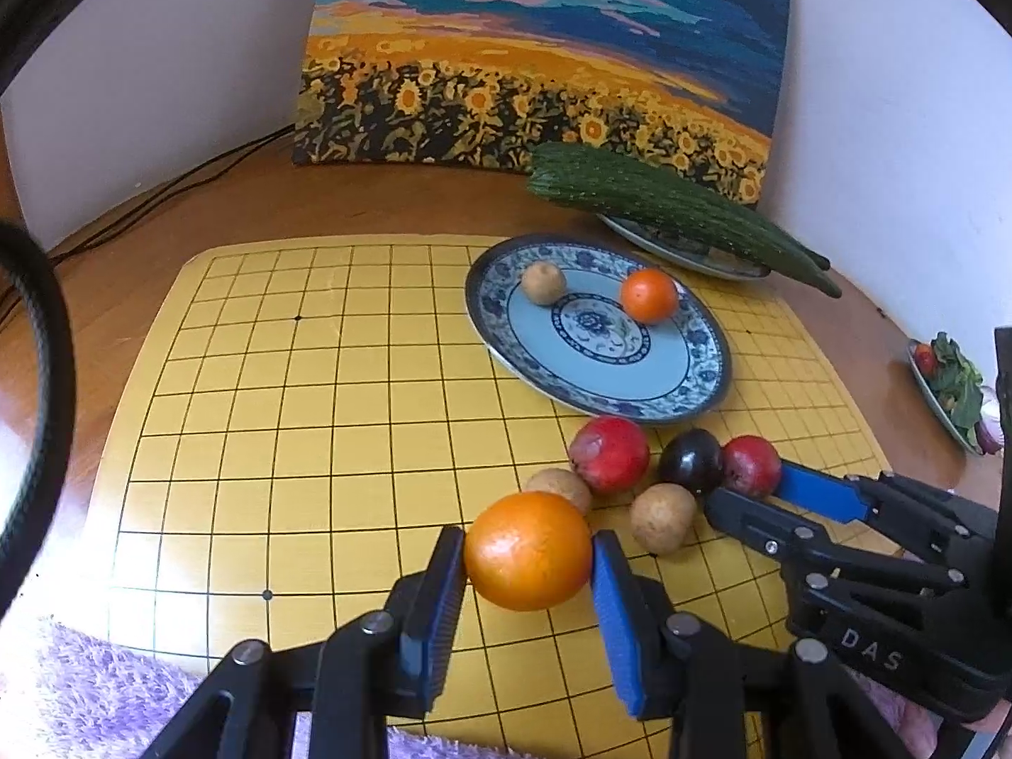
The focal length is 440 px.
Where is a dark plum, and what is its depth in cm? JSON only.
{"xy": [692, 460], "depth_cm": 16.2}
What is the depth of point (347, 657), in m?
0.065
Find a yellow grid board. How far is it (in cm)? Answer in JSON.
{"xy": [295, 441], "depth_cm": 15.6}
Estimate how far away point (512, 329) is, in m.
0.212
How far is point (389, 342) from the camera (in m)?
0.196
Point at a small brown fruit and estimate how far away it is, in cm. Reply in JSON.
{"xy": [543, 283], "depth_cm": 21.5}
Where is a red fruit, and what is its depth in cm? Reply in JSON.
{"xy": [608, 453], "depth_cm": 15.2}
